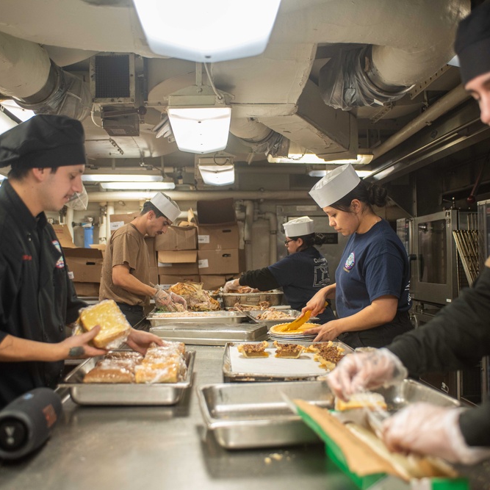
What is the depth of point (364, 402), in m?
1.26
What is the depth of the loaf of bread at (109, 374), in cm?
159.5
